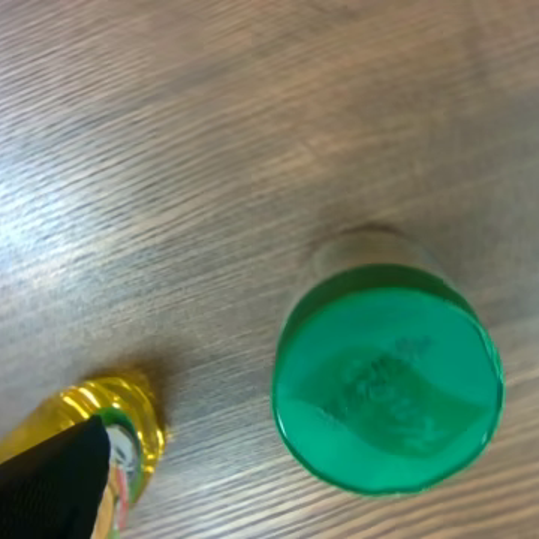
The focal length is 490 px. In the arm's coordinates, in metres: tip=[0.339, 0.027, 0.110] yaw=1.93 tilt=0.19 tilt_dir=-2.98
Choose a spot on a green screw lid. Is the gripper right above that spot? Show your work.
Green screw lid: pixel (388, 399)
Where the gripper would land: (337, 361)
Error right in the image: about 0.014 m
Error up in the image: about -0.012 m
Image right, in the arm's axes = (cos(yaw), sin(yaw)) = (cos(1.93), sin(1.93)) = (-0.352, 0.936)
Image up, in the arm's axes = (-sin(yaw), cos(yaw)) = (-0.936, -0.352)
Move = error right * image right + error up * image up = 0.014 * (-0.352, 0.936) + (-0.012) * (-0.936, -0.352) = (0.006, 0.017) m
Target = tip + move = (0.339, 0.027) + (0.006, 0.017) = (0.345, 0.044) m
Length of the move = sqrt(0.006^2 + 0.017^2) = 0.018 m
Lined up (within 0.02 m)? 0.018 < 0.02, so yes
